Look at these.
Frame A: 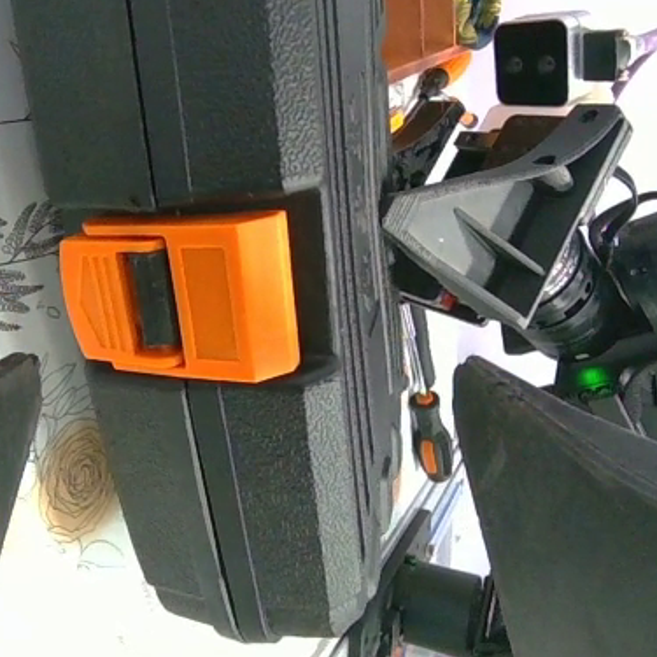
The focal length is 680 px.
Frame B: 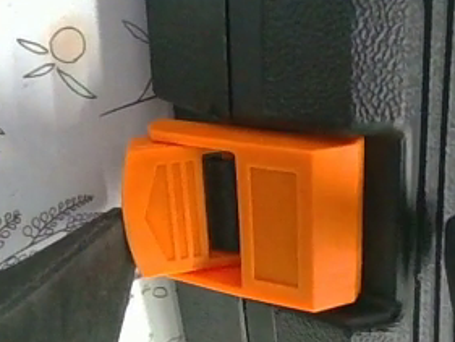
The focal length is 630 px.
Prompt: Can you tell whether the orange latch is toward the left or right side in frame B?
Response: right

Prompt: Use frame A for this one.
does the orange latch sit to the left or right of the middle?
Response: left

